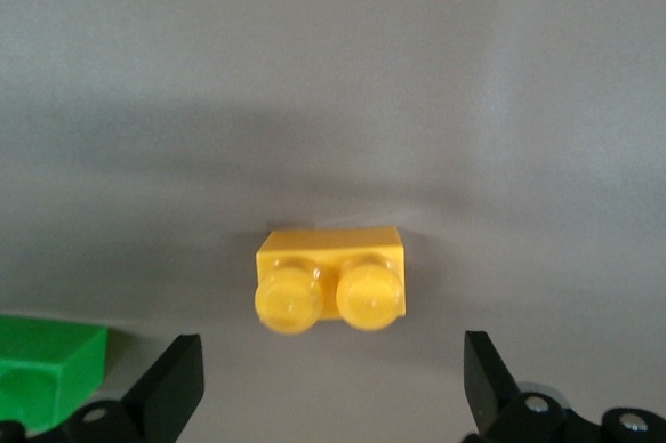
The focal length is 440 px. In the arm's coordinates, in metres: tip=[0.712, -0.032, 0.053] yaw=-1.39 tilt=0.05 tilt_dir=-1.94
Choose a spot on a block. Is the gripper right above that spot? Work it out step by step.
Block: pixel (318, 274)
Where the gripper would land: (336, 315)
Offset right in the image ≈ -0.008 m
Offset up in the image ≈ 0.016 m
Image right, in the arm's axes = (cos(yaw), sin(yaw)) = (cos(-1.39), sin(-1.39)) = (0.180, -0.984)
Image up, in the arm's axes = (-sin(yaw), cos(yaw)) = (0.984, 0.180)
Move = offset right * image right + offset up * image up = -0.008 * (0.180, -0.984) + 0.016 * (0.984, 0.180) = (0.014, 0.011) m
Target = tip + move = (0.712, -0.032) + (0.014, 0.011) = (0.726, -0.021) m
Length of the move = sqrt(0.014^2 + 0.011^2) = 0.018 m
Lined up (within 0.02 m)? 0.018 < 0.02, so yes
